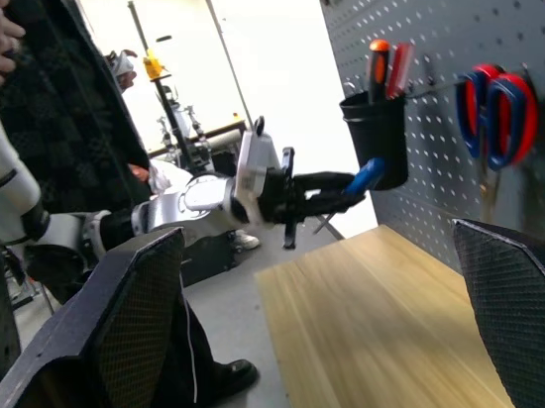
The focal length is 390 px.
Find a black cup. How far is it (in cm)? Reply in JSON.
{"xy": [376, 124], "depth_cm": 46.3}
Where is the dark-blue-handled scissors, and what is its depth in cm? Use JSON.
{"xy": [497, 104], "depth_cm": 31.9}
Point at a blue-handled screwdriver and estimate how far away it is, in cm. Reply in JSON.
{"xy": [372, 172], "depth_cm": 42.8}
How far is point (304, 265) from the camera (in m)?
0.752
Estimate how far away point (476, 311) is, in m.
0.094
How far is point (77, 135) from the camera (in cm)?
80.2
